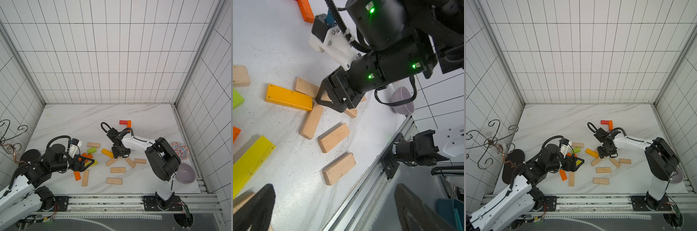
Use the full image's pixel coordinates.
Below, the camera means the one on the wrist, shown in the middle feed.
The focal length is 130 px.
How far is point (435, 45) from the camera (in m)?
0.139
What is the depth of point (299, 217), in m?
0.223
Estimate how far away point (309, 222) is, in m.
0.232
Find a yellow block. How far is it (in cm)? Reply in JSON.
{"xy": [240, 171], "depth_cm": 17.7}
